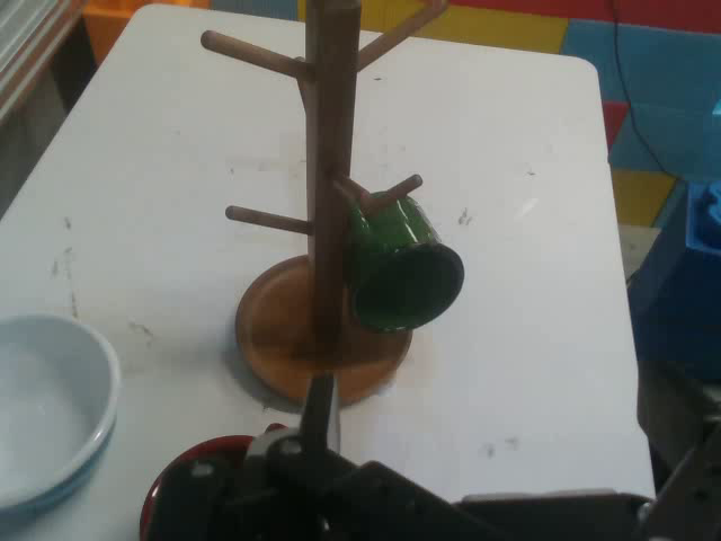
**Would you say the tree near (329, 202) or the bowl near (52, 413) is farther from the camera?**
The bowl, it's more distant.

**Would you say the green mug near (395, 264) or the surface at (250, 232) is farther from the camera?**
The surface at (250, 232), it's more distant.

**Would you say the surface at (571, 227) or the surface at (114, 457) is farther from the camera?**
The surface at (571, 227), it's more distant.

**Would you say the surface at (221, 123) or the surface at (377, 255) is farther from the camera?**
The surface at (221, 123), it's more distant.

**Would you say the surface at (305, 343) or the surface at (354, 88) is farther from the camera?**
The surface at (305, 343), it's more distant.

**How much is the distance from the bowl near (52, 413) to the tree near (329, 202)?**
It comes to 275 mm.

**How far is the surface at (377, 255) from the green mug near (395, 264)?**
My estimate is 16 mm.

